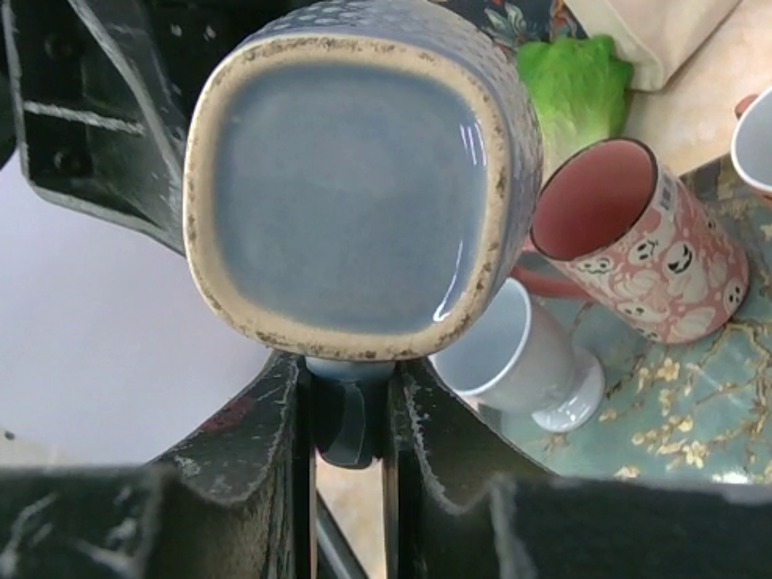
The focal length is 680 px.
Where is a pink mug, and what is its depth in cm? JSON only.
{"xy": [630, 238], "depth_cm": 36.6}
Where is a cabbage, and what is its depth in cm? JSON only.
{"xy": [575, 75], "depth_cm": 55.2}
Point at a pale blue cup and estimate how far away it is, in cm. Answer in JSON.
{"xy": [363, 138], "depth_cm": 8.6}
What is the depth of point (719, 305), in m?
0.41
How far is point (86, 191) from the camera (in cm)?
17.2
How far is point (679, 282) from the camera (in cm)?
39.0
